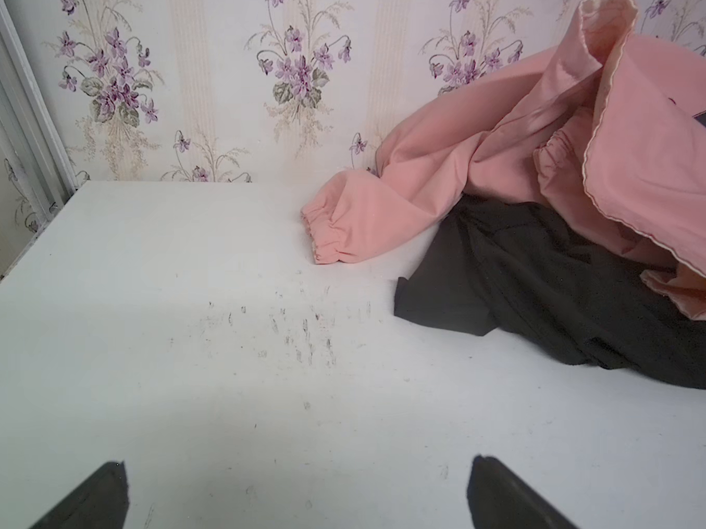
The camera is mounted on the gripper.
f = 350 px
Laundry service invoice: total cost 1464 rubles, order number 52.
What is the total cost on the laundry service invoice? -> 1464 rubles
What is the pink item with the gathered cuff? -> It is a pink long-sleeved garment that looks like a jacket.
I'd like to know the distance between pixel <612, 178> and pixel <531, 525>. (Unit: cm) Leave out the unit. -> 33.7
How far does pixel <416, 227> lie from the point of view of this shot? (Unit: cm) Leave out the unit. -> 35.9
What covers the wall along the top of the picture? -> Floral wallpaper
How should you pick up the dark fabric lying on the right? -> Pinch a loose fold or its free corner and lift slowly, since part of it is under another item.
How far would I have to move to get from pixel <416, 227> to the cloth at <539, 300> in a straight line? (Unit: cm) Leave out the unit. -> 11.8
how much behind pixel <531, 525> is pixel <534, 234>
(Unit: cm) Leave out the unit. -> 27.2
